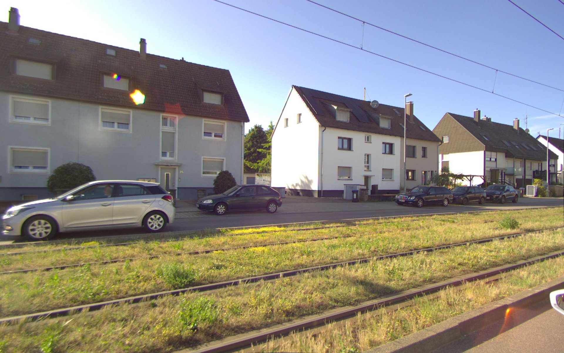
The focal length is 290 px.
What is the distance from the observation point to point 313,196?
1076 inches

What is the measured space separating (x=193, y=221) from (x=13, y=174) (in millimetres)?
15074

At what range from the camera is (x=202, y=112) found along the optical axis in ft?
71.9

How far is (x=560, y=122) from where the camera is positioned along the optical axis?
2100 centimetres

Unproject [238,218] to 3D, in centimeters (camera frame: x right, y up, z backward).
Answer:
(-195, -161, -1230)

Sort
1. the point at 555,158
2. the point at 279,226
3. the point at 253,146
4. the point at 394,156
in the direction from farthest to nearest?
the point at 555,158
the point at 253,146
the point at 394,156
the point at 279,226

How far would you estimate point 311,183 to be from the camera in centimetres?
2819

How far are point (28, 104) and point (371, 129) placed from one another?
92.0 ft

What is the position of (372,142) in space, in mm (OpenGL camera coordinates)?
(9559, 3781, -31227)

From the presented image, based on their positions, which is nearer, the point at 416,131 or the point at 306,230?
the point at 306,230

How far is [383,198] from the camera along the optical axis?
23683 mm

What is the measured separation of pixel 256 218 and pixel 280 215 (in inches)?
60.6

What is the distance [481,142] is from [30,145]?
50.8 m

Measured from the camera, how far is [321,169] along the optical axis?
27.7 metres

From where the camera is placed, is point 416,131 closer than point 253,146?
Yes

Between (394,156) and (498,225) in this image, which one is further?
(394,156)

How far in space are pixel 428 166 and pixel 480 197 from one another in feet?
39.6

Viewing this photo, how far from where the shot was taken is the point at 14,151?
55.5 ft

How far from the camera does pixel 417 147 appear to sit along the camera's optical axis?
34938mm

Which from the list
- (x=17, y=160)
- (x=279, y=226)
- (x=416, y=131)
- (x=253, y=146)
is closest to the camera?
(x=279, y=226)

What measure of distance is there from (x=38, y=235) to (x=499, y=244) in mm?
11940

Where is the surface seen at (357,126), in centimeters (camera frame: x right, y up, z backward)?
(762, 515, -2998)

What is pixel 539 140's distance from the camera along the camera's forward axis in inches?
2371
